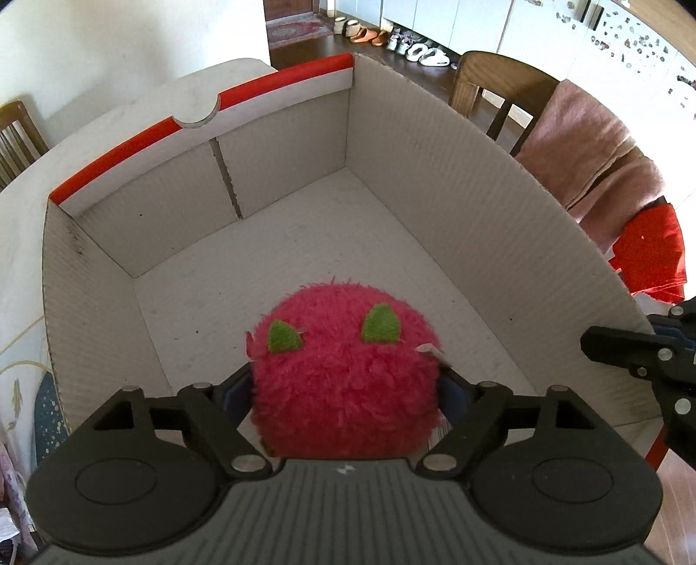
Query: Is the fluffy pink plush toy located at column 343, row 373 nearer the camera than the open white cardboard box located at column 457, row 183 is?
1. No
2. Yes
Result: 2. Yes
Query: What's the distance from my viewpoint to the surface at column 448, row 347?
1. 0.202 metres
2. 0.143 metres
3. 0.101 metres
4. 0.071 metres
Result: 1. 0.202 metres
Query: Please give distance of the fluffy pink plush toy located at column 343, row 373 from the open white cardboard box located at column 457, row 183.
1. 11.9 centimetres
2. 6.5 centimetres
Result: 1. 11.9 centimetres
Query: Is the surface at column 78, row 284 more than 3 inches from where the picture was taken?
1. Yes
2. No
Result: 1. Yes
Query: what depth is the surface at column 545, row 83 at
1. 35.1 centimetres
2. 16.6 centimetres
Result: 1. 35.1 centimetres
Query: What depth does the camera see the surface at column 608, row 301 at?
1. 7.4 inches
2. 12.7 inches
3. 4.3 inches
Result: 3. 4.3 inches
